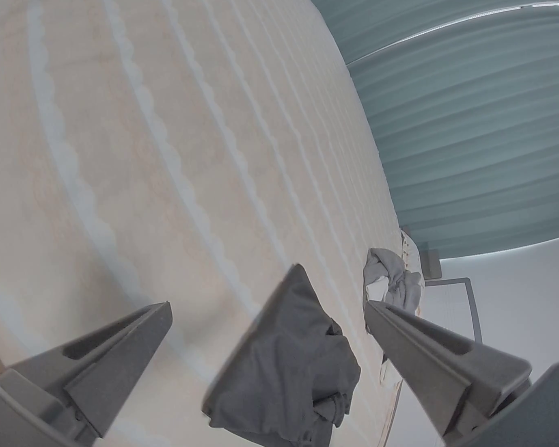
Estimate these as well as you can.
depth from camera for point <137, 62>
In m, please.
0.129
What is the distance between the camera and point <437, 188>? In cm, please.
137.6
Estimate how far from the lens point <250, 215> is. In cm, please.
22.6
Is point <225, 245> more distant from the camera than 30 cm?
no
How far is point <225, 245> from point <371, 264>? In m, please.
0.469
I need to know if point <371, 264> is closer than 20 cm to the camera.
no
